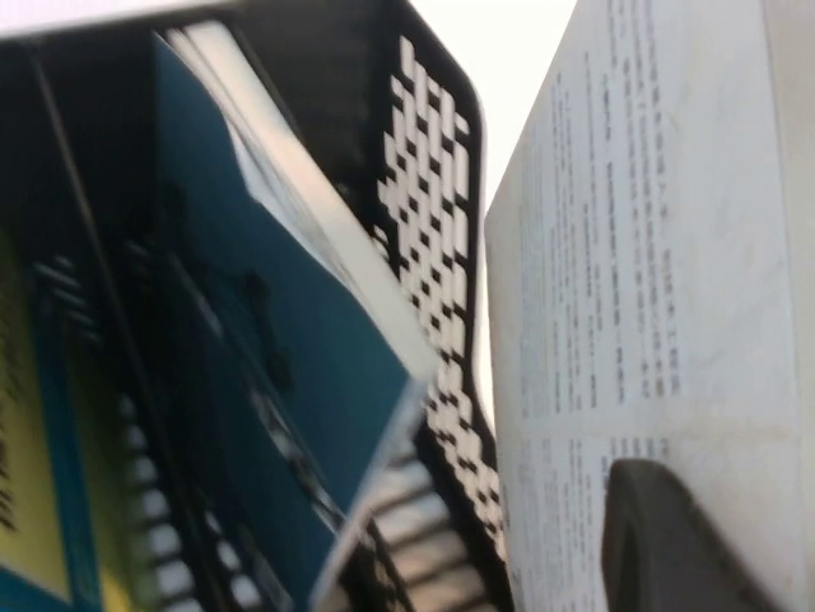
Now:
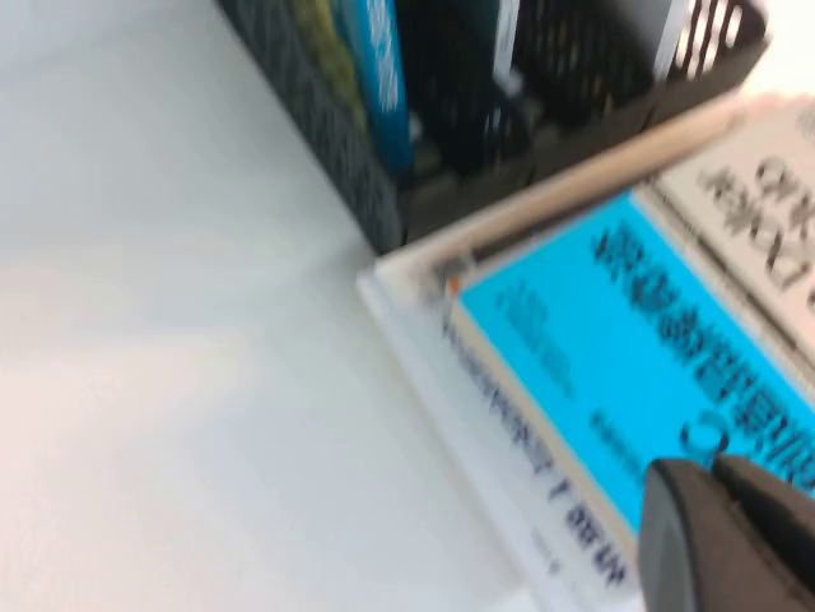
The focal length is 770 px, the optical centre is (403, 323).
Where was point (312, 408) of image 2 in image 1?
out of view
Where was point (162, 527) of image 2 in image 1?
out of view
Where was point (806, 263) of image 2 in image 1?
out of view
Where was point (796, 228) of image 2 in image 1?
out of view
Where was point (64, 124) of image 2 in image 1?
out of view
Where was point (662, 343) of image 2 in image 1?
out of view
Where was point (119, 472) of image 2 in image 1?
out of view
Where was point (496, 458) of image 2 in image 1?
out of view
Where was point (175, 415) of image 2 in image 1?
out of view
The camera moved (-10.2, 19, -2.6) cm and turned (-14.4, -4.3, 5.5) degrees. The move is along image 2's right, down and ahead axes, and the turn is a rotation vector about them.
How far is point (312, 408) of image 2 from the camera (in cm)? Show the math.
Match in image 1: out of view, so can't triangulate
Estimated depth ≈ 44.8 cm
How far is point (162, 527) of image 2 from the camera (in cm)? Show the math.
Match in image 1: out of view, so can't triangulate
Estimated depth ≈ 42.1 cm
